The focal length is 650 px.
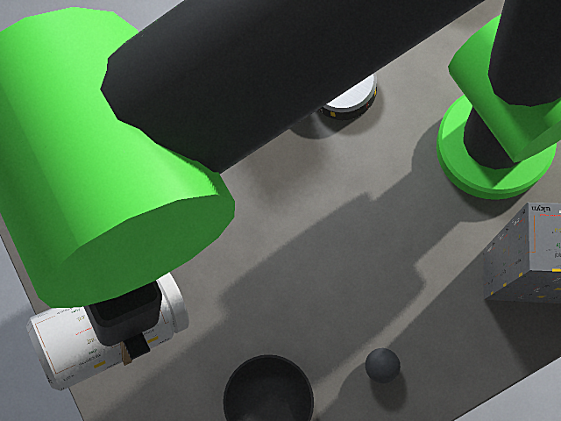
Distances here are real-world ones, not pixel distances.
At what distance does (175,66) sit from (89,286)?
0.381 ft

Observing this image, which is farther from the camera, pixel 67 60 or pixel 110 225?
pixel 67 60

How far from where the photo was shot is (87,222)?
27.3cm

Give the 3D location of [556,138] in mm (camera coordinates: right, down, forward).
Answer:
(269, -71, 636)

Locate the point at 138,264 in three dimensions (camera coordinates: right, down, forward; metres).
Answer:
(-0.072, 0.027, 0.328)

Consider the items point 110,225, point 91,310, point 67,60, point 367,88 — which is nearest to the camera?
point 110,225

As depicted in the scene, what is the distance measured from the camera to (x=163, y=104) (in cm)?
28.8

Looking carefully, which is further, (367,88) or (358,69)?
(367,88)

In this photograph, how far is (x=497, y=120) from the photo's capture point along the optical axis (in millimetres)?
609

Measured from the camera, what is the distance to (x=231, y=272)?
811mm

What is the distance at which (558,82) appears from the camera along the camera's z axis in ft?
1.724

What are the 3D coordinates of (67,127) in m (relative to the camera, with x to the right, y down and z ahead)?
(-0.093, -0.036, 0.285)

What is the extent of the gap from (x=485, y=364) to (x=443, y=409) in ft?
0.231

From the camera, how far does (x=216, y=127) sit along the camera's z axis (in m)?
0.295

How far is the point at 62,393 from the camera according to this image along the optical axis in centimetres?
155.6

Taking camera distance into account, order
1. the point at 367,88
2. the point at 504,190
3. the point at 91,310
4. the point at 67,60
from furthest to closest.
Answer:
1. the point at 367,88
2. the point at 504,190
3. the point at 91,310
4. the point at 67,60

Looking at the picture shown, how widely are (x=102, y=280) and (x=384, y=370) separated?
471 mm

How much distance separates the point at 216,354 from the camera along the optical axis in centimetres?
78.9

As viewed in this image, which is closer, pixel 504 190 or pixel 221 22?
pixel 221 22

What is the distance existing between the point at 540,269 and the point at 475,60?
0.662 ft

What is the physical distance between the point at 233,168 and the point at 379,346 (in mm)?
289

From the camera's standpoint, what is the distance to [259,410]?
763mm

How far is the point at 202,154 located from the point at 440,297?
53.6 cm
